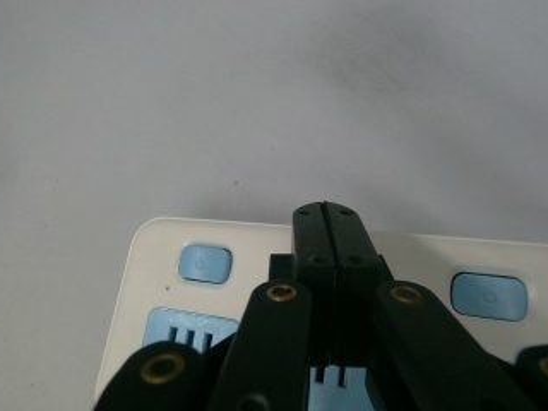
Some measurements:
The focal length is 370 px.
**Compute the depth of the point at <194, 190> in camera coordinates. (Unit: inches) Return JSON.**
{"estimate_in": 7}

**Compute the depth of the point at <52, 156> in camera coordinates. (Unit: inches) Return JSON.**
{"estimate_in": 8}

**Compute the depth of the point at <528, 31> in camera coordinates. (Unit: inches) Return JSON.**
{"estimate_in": 6}

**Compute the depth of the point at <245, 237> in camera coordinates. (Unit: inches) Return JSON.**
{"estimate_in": 5}

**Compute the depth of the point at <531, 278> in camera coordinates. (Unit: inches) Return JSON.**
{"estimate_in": 4}

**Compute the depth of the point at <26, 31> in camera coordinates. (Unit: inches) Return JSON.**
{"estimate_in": 10}

